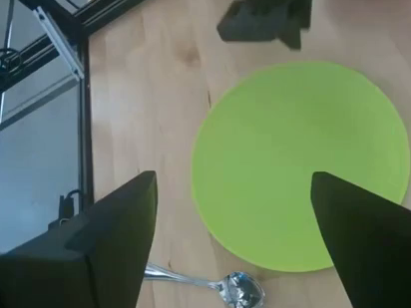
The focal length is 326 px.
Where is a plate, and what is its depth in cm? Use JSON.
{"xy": [302, 162], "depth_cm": 37.8}
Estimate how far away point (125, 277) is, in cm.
8.1
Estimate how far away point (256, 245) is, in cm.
35.9
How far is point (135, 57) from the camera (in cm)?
59.0
